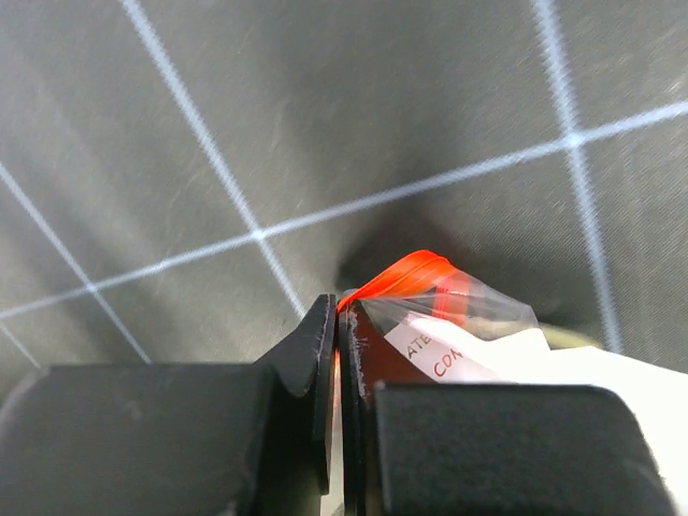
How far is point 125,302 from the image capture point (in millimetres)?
204

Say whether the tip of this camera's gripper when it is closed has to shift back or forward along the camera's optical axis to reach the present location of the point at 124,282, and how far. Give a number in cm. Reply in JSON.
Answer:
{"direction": "forward", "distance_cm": 4.6}

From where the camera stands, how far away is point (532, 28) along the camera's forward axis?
0.098 metres

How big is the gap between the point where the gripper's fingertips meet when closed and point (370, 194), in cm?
4.3

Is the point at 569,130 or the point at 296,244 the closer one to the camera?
the point at 569,130

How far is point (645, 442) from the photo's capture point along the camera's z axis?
3.2cm

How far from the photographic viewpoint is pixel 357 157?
128 millimetres

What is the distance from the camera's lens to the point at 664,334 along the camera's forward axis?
125 millimetres

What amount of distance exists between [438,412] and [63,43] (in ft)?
0.559

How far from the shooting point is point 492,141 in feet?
0.371

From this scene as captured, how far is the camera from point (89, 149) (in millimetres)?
161

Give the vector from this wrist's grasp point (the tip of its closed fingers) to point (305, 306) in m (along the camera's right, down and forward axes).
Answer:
(-0.013, 0.001, 0.017)

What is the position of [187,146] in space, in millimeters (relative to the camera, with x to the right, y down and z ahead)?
(-55, -38, 145)

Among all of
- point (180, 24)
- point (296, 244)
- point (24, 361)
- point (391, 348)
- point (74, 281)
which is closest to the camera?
point (391, 348)

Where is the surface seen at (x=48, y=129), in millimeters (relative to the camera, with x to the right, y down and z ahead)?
(-116, -50, 162)

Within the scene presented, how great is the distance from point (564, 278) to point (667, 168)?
3.9 centimetres

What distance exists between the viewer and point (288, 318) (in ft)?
0.566

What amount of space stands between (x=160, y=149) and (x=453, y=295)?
0.113 metres

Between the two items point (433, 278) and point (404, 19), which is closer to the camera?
point (404, 19)

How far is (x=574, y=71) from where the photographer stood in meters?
0.099

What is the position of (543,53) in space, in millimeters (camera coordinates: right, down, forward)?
(47, -49, 99)

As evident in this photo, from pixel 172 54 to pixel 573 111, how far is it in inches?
4.59

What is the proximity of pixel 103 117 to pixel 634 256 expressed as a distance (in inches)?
7.04

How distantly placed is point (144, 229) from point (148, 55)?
0.229 feet

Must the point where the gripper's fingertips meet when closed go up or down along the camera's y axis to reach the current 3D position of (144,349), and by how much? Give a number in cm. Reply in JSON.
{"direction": "down", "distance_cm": 3.0}

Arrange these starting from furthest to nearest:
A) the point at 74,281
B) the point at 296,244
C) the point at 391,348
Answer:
the point at 74,281, the point at 296,244, the point at 391,348

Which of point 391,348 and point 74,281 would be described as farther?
point 74,281
